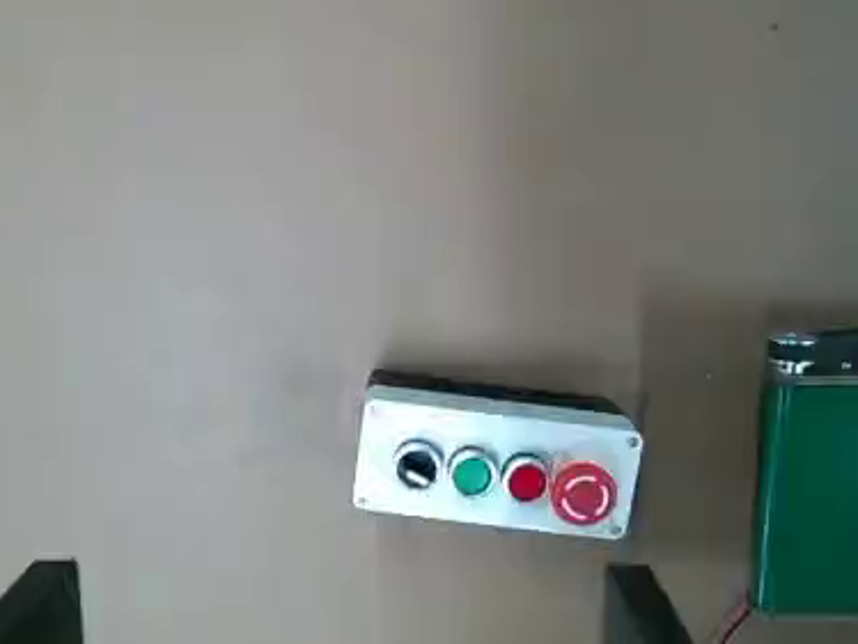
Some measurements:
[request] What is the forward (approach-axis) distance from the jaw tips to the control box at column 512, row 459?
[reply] 0.371 m
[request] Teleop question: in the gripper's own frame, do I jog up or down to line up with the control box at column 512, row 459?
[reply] down
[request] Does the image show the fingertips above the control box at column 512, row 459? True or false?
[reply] false
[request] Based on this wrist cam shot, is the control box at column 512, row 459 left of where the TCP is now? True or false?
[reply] false
